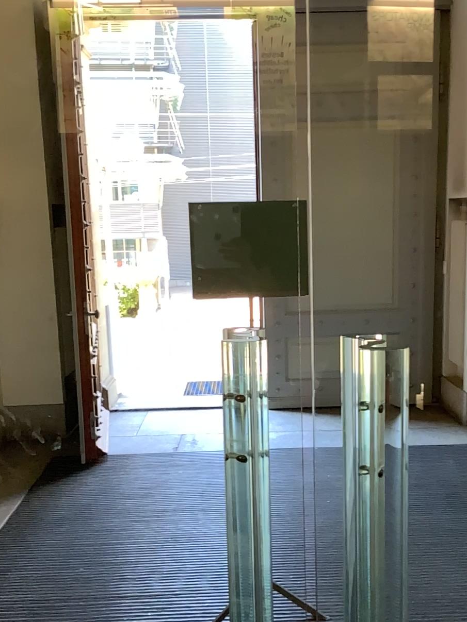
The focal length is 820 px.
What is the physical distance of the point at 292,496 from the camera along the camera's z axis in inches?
194

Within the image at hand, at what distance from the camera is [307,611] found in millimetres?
3484

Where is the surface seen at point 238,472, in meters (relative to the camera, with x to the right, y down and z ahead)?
(0.01, 0.32, 1.61)

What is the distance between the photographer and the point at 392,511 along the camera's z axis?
136cm

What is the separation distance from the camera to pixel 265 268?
11.5 ft

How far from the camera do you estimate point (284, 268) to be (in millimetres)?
3484

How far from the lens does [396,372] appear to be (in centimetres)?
143

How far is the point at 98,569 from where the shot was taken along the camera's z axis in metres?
4.07

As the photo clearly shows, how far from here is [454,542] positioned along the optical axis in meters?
4.19

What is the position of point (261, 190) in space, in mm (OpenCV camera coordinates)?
(57, -243, 1681)

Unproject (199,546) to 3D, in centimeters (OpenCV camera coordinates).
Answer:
(-18, 126, 436)

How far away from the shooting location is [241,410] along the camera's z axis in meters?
1.58
